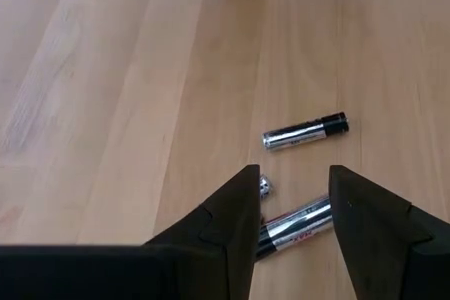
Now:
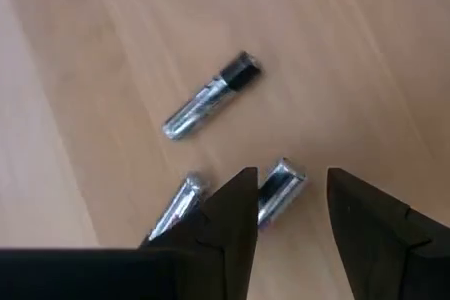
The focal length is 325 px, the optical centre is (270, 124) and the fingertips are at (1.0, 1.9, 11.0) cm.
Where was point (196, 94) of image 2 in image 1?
[297, 124]
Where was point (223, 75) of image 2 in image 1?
[323, 120]
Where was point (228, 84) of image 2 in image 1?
[324, 127]
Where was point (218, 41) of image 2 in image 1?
[326, 100]
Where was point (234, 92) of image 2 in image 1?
[325, 135]
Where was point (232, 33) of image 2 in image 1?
[339, 99]
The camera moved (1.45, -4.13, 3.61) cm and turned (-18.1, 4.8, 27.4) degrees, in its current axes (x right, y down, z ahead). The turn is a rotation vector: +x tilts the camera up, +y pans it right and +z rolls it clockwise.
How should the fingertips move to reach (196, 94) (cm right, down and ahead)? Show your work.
Same point in image 1: (297, 124)
Lens distortion: small
With the camera's turn undone = (297, 124) rotated by (18.1, -4.8, -27.4) degrees = (243, 15)
Disparity in y = 15 - 94 = -79 px
Pixels from centre = 15 - 124 = -109 px
Depth = (focal length * move down - pixels from centre * move ahead) / disparity = (325 * (-4.13) - (-109) * 3.61) / (-79) = (-1342.25 - (-393.49)) / (-79) = -948.76 / (-79) = 12.0 cm
Right of the camera = (x - centre x) * depth / focal length = (196 - 270) * 12.0 / 325 = -2.7 cm
Down from the camera = (y - centre y) * depth / focal length = (94 - 124) * 12.0 / 325 = -1.1 cm
From the fingertips = (right, down, depth) - fingertips = (-2.7, -1.1, 12.0) - (1.0, 1.9, 11.0) = (-3.7, -3.0, 1.0) cm
If I closed now, would that point be between the fingertips? no
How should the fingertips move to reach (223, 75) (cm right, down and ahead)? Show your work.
Same point in image 1: (323, 120)
Lens distortion: small
With the camera's turn undone = (323, 120) rotated by (18.1, -4.8, -27.4) degrees = (265, -2)
Disparity in y = -2 - 75 = -77 px
Pixels from centre = -2 - 124 = -126 px
Depth = (focal length * move down - pixels from centre * move ahead) / disparity = (325 * (-4.13) - (-126) * 3.61) / (-77) = (-1342.25 - (-454.86)) / (-77) = -887.39 / (-77) = 11.5 cm
Right of the camera = (x - centre x) * depth / focal length = (223 - 270) * 11.5 / 325 = -1.7 cm
Down from the camera = (y - centre y) * depth / focal length = (75 - 124) * 11.5 / 325 = -1.7 cm
From the fingertips = (right, down, depth) - fingertips = (-1.7, -1.7, 11.5) - (1.0, 1.9, 11.0) = (-2.7, -3.6, 0.5) cm
If I closed now, would that point be between the fingertips? no
